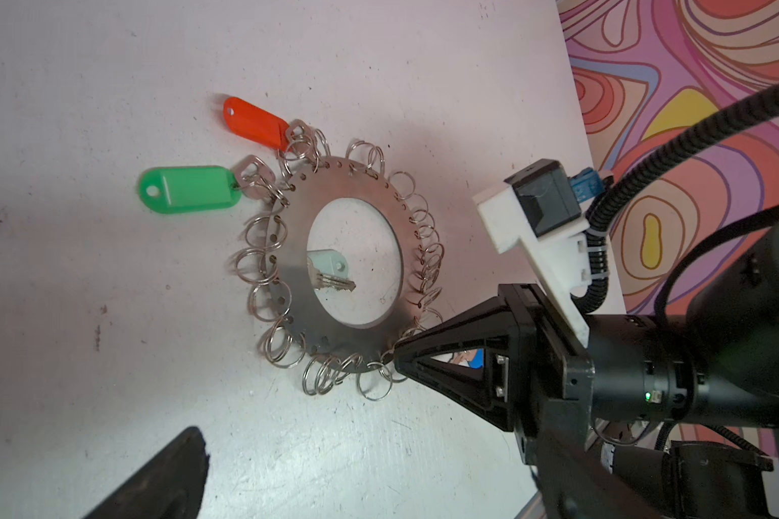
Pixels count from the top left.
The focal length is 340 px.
**Question:** Would a gripper starting at the left edge of the image have less or more risk of hitting the green tag at x=190, y=189 than one at the right edge?
**Answer:** more

**Question:** If the gripper must avoid moving toward the green tag at x=190, y=189, should it shift left or right in the camera image?
**Answer:** right

**Question:** Reading the picture as a north-up map, is the green tag at x=190, y=189 further north than the pale mint tag at x=329, y=267?
**Answer:** yes

